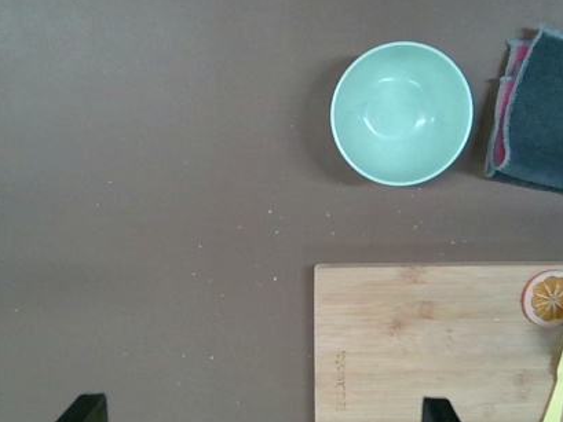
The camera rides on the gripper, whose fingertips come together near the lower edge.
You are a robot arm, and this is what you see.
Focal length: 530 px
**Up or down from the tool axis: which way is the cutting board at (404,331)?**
down

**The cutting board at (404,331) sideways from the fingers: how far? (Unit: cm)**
right 11.3 cm

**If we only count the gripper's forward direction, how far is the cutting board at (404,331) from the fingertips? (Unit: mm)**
about 355 mm

